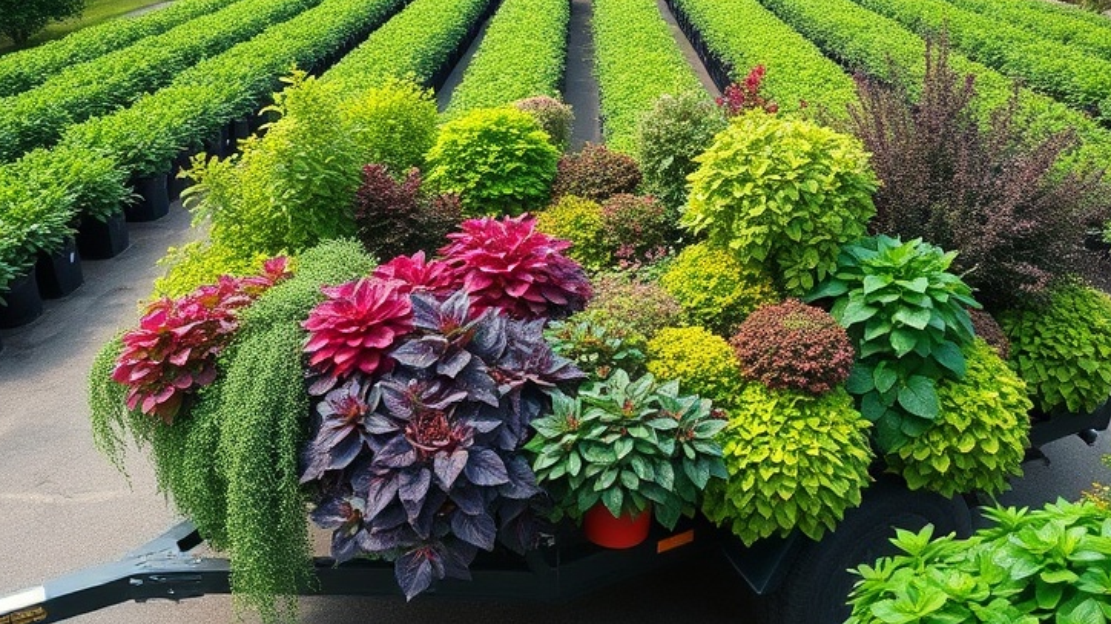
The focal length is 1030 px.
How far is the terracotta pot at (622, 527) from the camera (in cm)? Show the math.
Edge pixels: (583, 525), (650, 531)
Actual span ≈ 26.8 cm
Span in the image = sqrt((650 - 583)^2 + (531 - 525)^2) = 67 px
Distance = focal length * actual span / span in the image = 1030 * 26.8 / 67 = 412.0 cm
